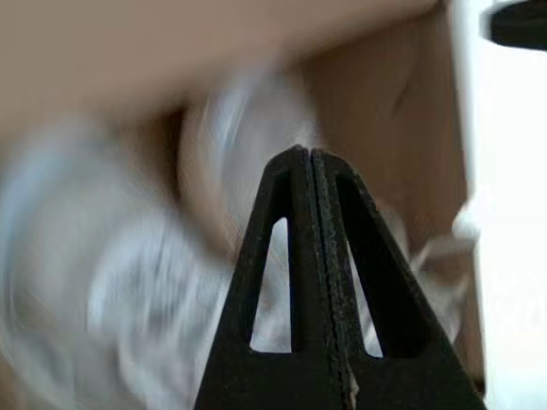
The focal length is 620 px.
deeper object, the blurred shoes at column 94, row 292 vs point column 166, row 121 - point column 166, row 121
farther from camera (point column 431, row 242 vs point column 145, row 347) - point column 431, row 242
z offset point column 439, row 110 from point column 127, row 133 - 7.8 cm
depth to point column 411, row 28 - 37.4 cm
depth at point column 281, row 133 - 36.5 cm
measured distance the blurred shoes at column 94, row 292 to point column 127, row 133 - 9.2 cm
